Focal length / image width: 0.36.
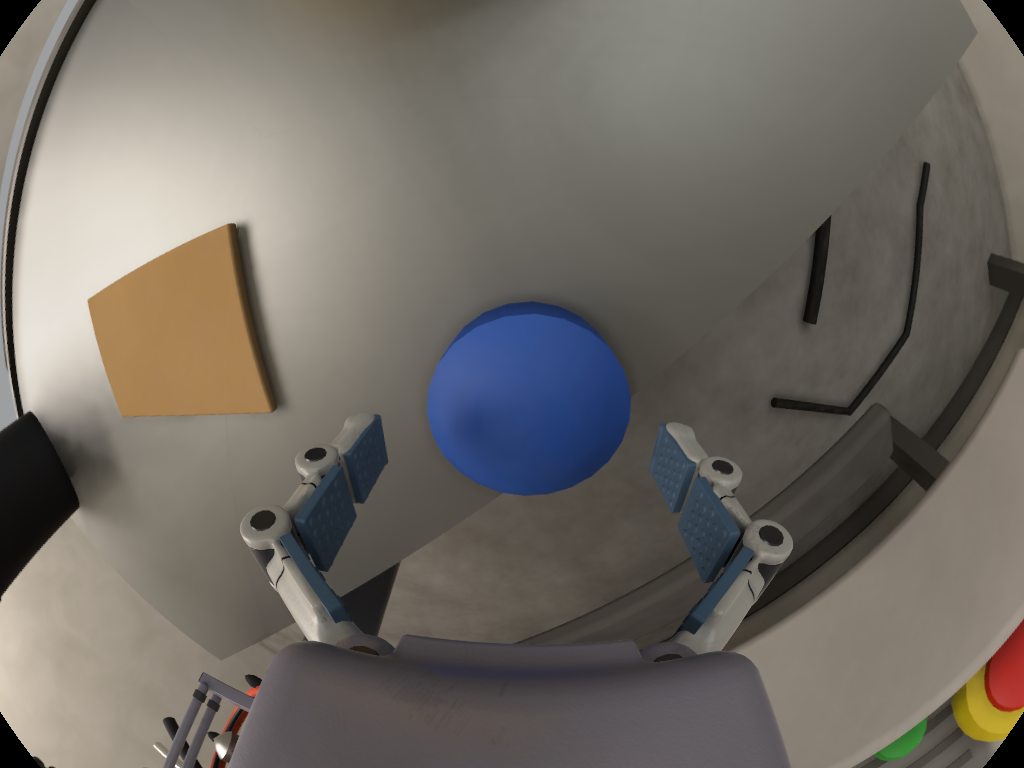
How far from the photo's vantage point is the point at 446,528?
0.24 metres

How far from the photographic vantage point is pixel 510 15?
0.374 ft

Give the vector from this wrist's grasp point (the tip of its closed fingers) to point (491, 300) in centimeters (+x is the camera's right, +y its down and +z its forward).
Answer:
(-1.3, -6.4, 3.7)

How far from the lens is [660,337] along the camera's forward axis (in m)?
0.18

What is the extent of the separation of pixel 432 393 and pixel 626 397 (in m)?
0.09

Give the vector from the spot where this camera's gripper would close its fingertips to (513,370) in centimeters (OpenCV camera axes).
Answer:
(-0.2, -2.8, 0.7)

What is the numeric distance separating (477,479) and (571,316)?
9.1 centimetres

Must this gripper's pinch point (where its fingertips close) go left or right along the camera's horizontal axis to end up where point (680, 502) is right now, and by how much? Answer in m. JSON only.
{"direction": "right", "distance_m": 0.055}

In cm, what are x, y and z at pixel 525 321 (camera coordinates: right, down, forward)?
(0.6, -2.6, 14.8)

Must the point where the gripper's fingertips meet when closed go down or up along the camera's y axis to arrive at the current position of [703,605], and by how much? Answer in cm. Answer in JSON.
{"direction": "down", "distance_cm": 2.3}

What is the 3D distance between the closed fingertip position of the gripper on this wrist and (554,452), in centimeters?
2.2

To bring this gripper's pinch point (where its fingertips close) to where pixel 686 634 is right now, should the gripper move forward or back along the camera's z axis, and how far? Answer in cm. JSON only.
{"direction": "back", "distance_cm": 7.9}

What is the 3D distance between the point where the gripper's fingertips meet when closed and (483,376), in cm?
3.1

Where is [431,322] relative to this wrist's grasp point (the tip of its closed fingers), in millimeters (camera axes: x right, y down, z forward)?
(-44, -54, 42)

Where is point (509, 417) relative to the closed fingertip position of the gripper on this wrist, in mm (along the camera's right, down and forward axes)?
(-4, -9, 9)

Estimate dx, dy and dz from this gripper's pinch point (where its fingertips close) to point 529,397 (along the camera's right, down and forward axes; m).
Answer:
(0.004, -0.018, 0.006)

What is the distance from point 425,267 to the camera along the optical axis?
169 mm

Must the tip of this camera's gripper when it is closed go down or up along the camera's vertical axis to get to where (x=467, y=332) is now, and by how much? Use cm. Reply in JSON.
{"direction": "up", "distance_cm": 4.5}

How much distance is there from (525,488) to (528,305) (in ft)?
0.28

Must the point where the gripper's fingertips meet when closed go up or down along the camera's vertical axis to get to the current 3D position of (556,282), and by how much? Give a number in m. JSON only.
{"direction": "up", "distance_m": 0.072}
